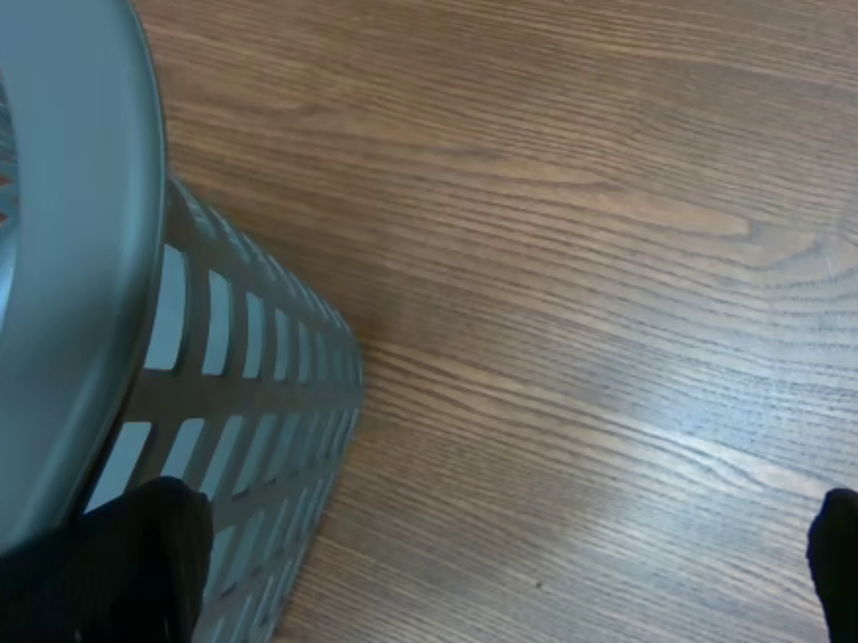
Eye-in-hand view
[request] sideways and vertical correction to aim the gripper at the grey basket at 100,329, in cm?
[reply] left by 5.0 cm, up by 3.3 cm
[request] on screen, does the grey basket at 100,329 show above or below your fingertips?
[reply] above
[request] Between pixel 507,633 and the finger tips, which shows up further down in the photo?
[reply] pixel 507,633
